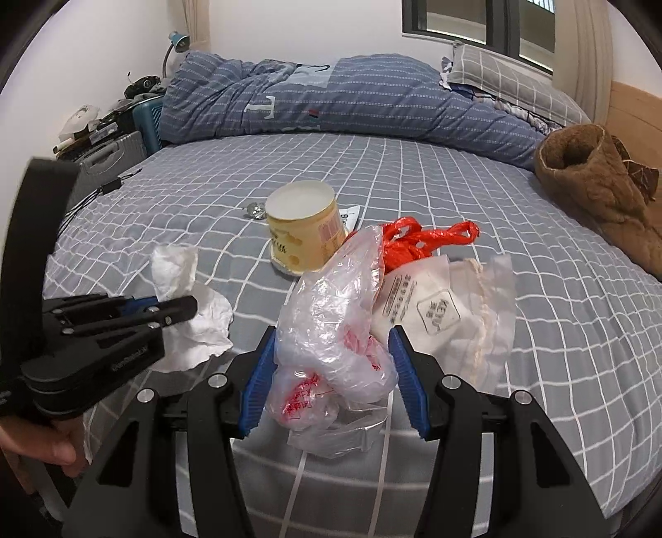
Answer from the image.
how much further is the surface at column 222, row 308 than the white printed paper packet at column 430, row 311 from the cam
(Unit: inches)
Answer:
approximately 1.5 in
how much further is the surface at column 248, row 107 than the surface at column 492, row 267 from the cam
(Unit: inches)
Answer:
approximately 22.6 in
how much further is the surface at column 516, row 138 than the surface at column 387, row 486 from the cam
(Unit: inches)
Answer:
approximately 18.7 in
